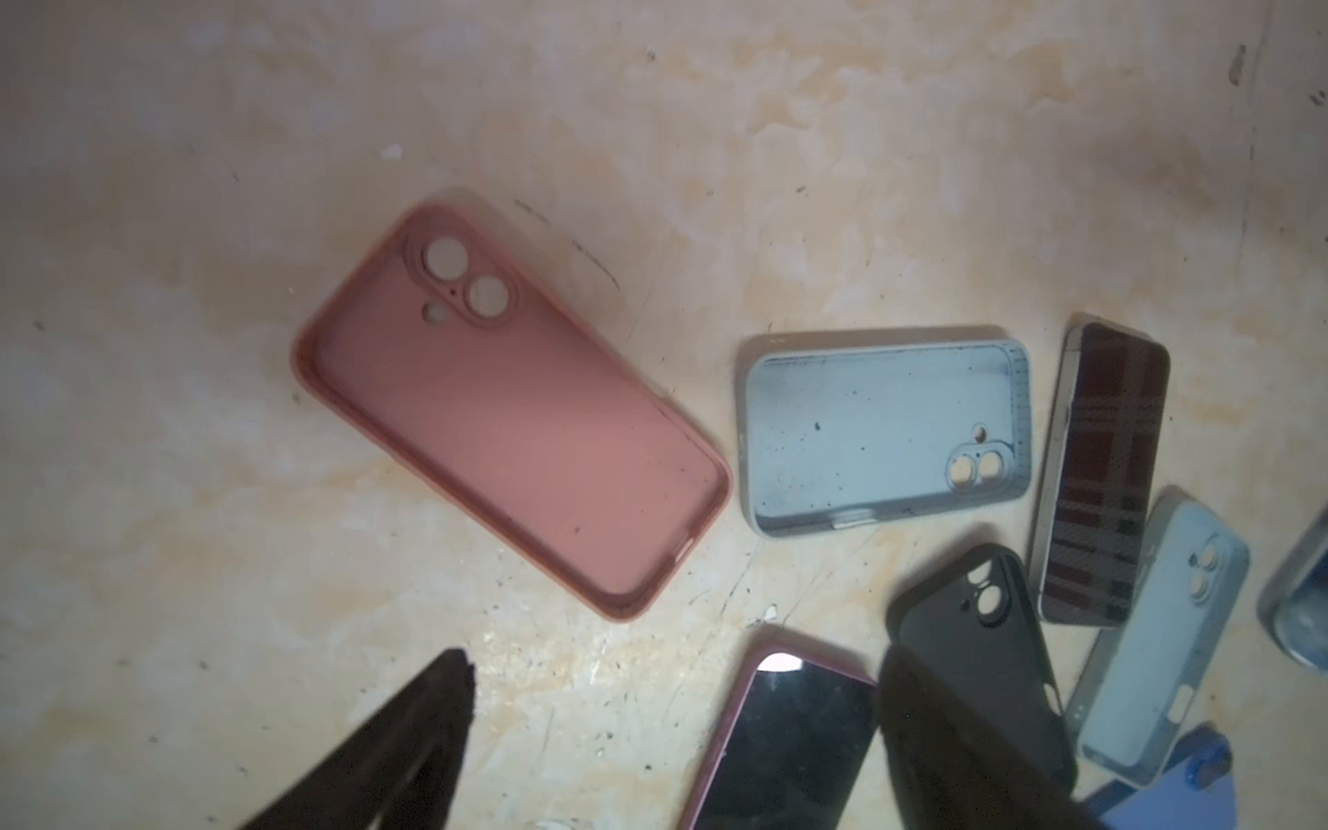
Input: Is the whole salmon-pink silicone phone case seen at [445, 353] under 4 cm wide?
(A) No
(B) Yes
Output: (A) No
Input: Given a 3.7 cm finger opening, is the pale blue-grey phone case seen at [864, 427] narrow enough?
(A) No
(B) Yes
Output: (A) No
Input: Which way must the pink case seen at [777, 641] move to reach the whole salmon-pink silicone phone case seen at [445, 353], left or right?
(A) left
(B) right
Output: (A) left
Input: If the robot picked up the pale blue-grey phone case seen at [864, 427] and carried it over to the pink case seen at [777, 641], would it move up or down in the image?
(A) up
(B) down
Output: (B) down
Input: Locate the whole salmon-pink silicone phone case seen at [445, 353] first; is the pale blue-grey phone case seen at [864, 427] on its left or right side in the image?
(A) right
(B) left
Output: (A) right
